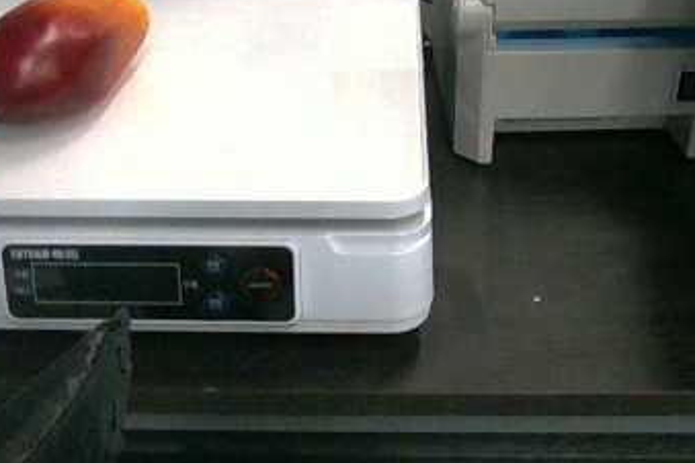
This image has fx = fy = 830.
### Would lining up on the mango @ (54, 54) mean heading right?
no

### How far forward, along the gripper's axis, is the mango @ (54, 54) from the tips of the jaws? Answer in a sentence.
The approach-axis offset between the TCP and the mango @ (54, 54) is 28.2 centimetres.

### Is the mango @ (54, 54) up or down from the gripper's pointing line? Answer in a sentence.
In the gripper's own frame, pointing straight at the mango @ (54, 54) requires the gripper to move down.

